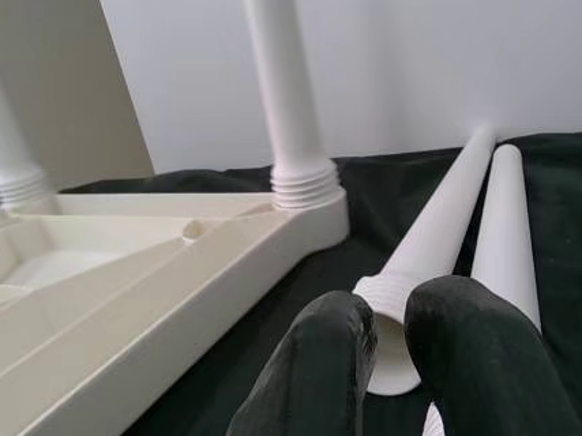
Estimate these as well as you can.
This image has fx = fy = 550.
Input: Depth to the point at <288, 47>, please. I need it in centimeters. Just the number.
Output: 35.6
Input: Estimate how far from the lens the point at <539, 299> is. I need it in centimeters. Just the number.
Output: 28.3
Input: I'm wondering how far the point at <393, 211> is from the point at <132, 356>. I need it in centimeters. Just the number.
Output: 25.2
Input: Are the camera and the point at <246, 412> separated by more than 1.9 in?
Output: yep
